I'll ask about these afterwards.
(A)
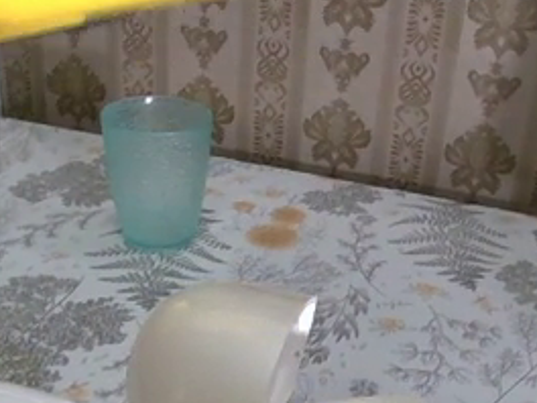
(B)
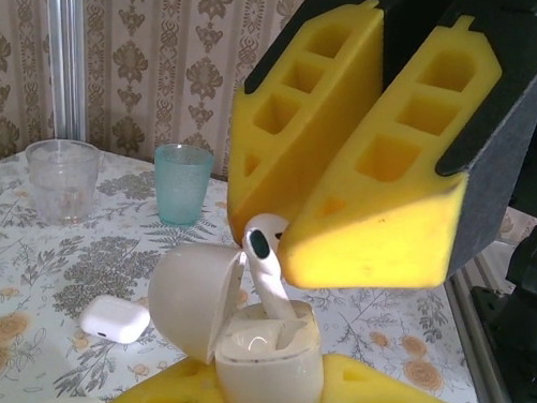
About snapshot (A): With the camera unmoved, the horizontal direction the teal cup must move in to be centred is right.
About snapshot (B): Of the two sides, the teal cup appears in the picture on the left.
